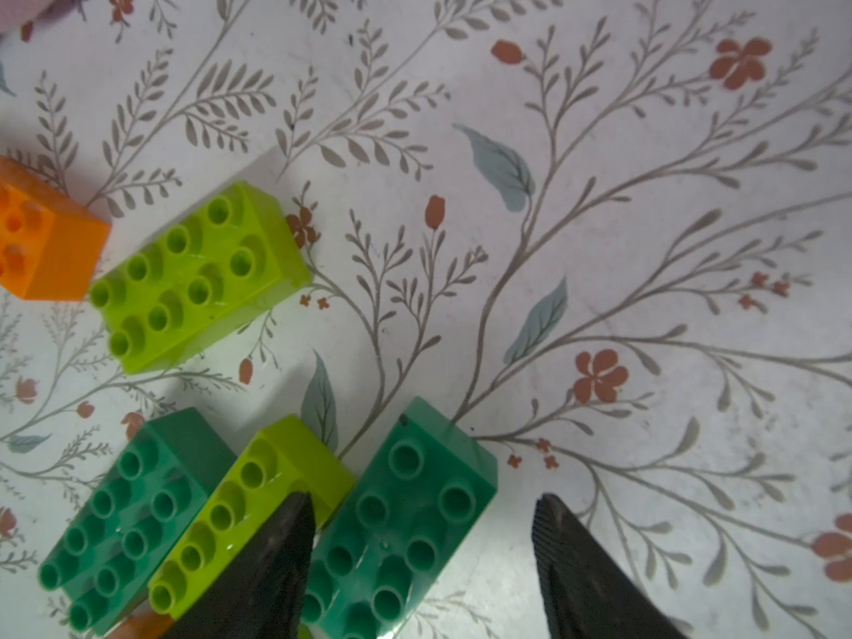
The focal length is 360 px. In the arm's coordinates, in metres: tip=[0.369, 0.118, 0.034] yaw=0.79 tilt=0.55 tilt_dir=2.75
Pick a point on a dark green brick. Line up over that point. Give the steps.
Dark green brick: pixel (403, 530)
Going straight down, the gripper lands at: (426, 516)
Gap right in the picture: about -0.006 m
Gap up in the picture: about -0.004 m
Picture right, in the arm's axes = (cos(yaw), sin(yaw)) = (cos(0.79), sin(0.79)) = (0.704, 0.710)
Picture up, in the arm's axes = (-sin(yaw), cos(yaw)) = (-0.710, 0.704)
Move = gap right * picture right + gap up * picture up = -0.006 * (0.704, 0.710) + (-0.004) * (-0.710, 0.704) = (-0.001, -0.007) m
New position = tip + move = (0.369, 0.118) + (-0.001, -0.007) = (0.368, 0.111) m
Length of the move = sqrt((-0.001)^2 + (-0.007)^2) = 0.007 m
Lined up to begin with (within 0.02 m)? 0.007 < 0.02, so yes
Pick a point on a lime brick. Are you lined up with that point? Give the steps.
Lime brick: pixel (261, 485)
Going straight down, the gripper lands at: (426, 516)
Gap right in the picture: about -0.049 m
Gap up in the picture: about 0.003 m
Picture right, in the arm's axes = (cos(yaw), sin(yaw)) = (cos(0.79), sin(0.79)) = (0.704, 0.710)
Picture up, in the arm's axes = (-sin(yaw), cos(yaw)) = (-0.710, 0.704)
Move = gap right * picture right + gap up * picture up = -0.049 * (0.704, 0.710) + 0.003 * (-0.710, 0.704) = (-0.037, -0.033) m
New position = tip + move = (0.369, 0.118) + (-0.037, -0.033) = (0.332, 0.085) m
Length of the move = sqrt((-0.037)^2 + (-0.033)^2) = 0.050 m
Lined up (within 0.02 m)? 0.050 >= 0.02, so no
